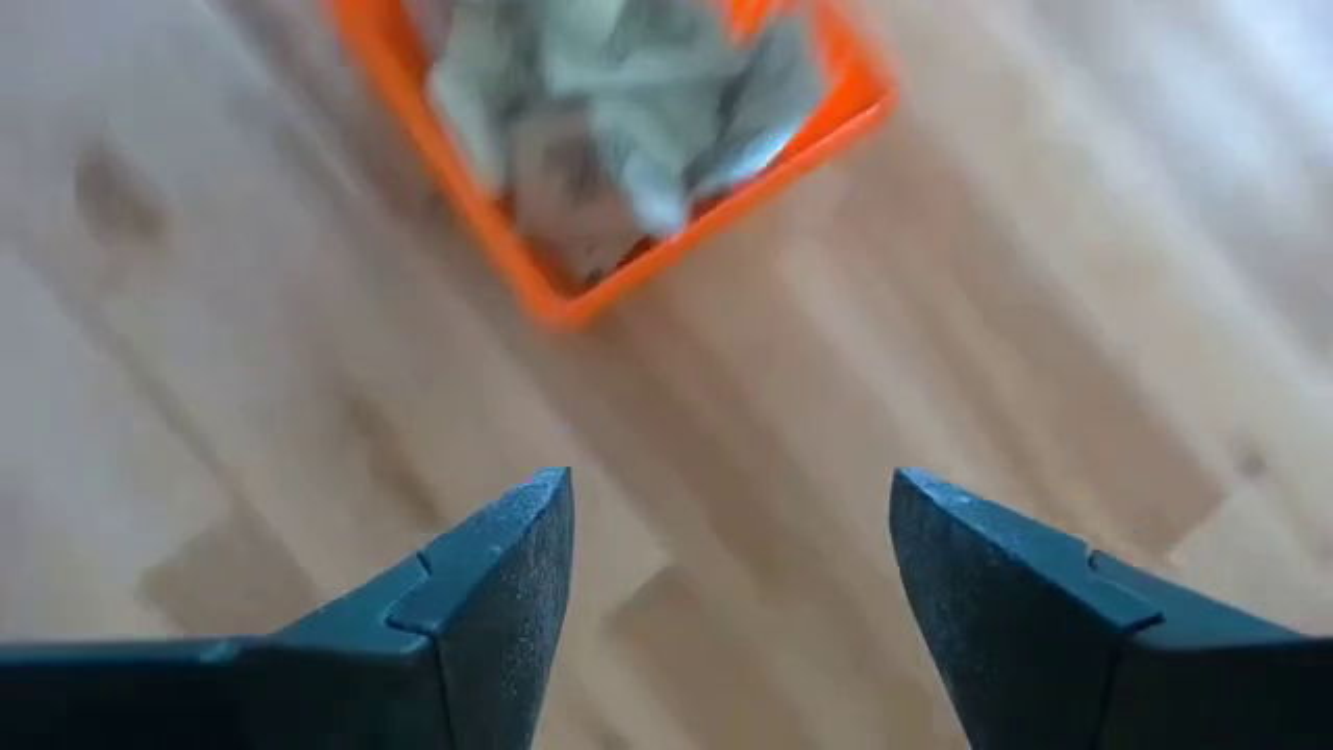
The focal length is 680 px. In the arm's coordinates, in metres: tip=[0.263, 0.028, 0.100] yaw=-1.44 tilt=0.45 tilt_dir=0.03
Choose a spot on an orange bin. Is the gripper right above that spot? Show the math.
Orange bin: pixel (863, 96)
Going straight down, the gripper lands at: (691, 464)
Offset right in the picture ~ 0.042 m
Offset up in the picture ~ 0.100 m
Picture right, in the arm's axes = (cos(yaw), sin(yaw)) = (cos(-1.44), sin(-1.44)) = (0.130, -0.991)
Picture up, in the arm's axes = (-sin(yaw), cos(yaw)) = (0.991, 0.130)
Move = offset right * picture right + offset up * picture up = 0.042 * (0.130, -0.991) + 0.100 * (0.991, 0.130) = (0.105, -0.029) m
Target = tip + move = (0.263, 0.028) + (0.105, -0.029) = (0.368, -0.001) m
Distance to move = sqrt(0.105**2 + (-0.029)**2) = 0.109 m
Lined up (within 0.02 m)? 0.109 >= 0.02, so no
